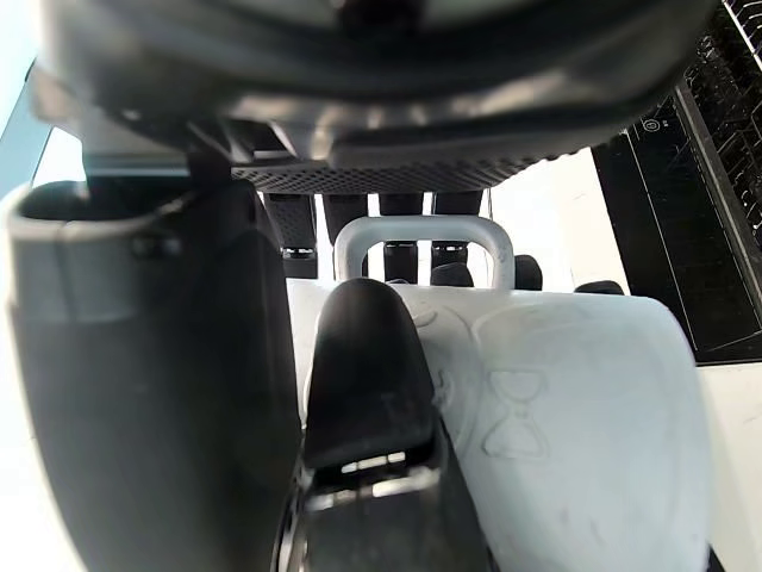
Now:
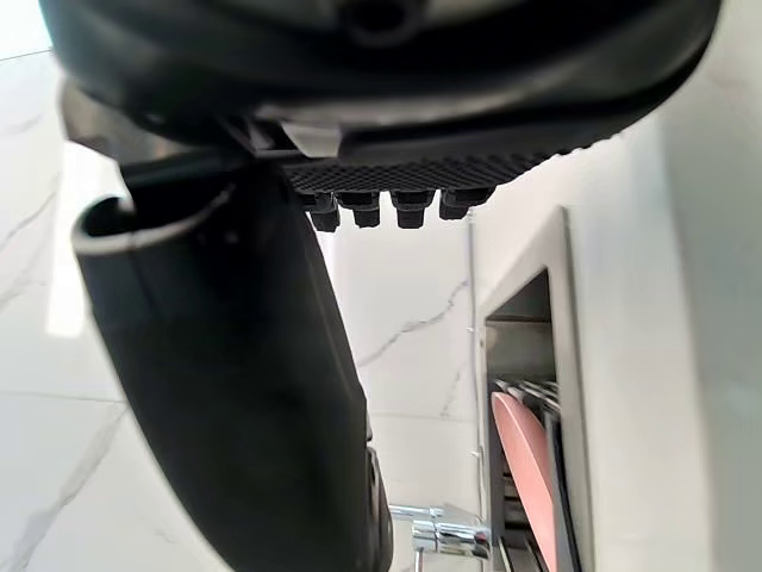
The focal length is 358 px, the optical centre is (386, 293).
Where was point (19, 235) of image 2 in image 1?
hidden
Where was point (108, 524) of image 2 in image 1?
out of view
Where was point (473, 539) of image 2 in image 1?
out of view
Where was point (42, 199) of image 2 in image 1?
hidden
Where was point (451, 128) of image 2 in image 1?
on the gripper
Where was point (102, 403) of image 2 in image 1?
hidden
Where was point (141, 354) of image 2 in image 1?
on the gripper
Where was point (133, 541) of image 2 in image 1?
out of view
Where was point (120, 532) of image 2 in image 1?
out of view
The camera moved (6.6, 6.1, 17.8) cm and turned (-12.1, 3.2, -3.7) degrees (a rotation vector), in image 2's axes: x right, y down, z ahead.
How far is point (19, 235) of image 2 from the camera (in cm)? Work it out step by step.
In image 1: hidden, so can't triangulate
Depth: about 76.3 cm
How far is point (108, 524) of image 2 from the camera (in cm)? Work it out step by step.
In image 1: out of view, so can't triangulate
Depth: about 65.0 cm
